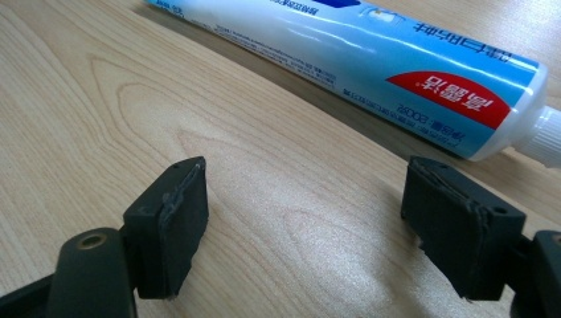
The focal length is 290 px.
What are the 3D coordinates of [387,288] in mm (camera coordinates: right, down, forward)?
(35, 42, 93)

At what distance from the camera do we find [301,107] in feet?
0.428

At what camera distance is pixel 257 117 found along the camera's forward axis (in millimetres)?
128

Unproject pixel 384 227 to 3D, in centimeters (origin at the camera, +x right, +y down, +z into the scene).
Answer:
(3.8, 2.5, 10.3)

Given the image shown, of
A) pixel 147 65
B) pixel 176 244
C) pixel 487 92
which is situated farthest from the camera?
pixel 147 65

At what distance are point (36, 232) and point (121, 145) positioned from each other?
4.3 centimetres

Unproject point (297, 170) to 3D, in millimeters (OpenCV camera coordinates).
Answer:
(7, 5, 115)

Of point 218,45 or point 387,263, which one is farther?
point 218,45

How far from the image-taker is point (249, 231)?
10.3 cm

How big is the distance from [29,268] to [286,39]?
127mm

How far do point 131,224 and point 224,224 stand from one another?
0.154 ft

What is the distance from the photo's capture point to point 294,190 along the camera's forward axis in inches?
4.36

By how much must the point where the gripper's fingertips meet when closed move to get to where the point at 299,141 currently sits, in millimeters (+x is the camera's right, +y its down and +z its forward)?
(0, -14, 9)

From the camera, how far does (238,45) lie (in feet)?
0.498

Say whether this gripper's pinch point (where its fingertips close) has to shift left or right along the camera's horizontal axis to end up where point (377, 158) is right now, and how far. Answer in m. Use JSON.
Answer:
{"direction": "right", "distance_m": 0.031}

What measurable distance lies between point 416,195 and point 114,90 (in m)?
0.138

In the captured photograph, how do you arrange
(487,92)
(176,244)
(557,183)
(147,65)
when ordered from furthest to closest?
(147,65)
(557,183)
(487,92)
(176,244)

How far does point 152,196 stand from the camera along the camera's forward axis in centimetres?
6.7

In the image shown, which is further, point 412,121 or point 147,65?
point 147,65

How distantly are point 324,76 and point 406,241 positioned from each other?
0.071 m

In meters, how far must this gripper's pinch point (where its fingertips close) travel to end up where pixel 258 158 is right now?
0.020

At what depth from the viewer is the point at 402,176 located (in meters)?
0.113

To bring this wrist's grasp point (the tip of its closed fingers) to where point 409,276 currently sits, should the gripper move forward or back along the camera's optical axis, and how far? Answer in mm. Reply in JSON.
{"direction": "back", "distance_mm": 17}

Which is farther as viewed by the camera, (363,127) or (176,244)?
(363,127)

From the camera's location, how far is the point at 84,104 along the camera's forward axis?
134mm

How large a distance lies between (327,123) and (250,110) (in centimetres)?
3.5

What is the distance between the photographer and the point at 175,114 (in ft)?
0.425
